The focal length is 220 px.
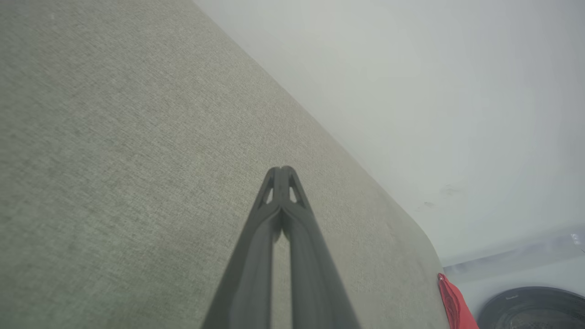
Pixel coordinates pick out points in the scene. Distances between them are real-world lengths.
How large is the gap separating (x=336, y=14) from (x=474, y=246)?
45.57 inches

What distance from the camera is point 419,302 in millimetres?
354

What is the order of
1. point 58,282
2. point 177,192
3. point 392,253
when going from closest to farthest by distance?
1. point 58,282
2. point 177,192
3. point 392,253

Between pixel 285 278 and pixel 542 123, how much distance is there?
86.9cm

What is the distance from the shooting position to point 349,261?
27.2 cm

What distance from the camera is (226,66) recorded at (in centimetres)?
30.2

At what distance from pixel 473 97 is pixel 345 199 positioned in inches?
21.07

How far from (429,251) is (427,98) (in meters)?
0.400

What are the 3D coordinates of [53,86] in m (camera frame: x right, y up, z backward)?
(-0.162, 0.047, -0.142)

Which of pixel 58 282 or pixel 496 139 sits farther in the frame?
pixel 496 139

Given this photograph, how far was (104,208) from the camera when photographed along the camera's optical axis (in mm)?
134

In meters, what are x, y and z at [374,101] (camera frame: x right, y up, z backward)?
(0.231, 0.155, -0.633)

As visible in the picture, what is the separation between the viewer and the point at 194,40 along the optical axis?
0.282m

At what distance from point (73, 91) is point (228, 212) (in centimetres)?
14.3

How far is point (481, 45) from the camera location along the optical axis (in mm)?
520

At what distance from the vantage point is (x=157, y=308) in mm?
132

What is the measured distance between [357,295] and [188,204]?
215mm

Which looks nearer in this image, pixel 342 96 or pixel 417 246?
pixel 417 246

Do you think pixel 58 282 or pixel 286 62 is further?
pixel 286 62

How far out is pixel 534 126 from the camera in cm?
62.3

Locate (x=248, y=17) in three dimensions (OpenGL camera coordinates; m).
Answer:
(-0.109, 0.339, -0.541)

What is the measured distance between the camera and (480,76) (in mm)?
561

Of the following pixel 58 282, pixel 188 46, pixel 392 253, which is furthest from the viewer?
pixel 392 253
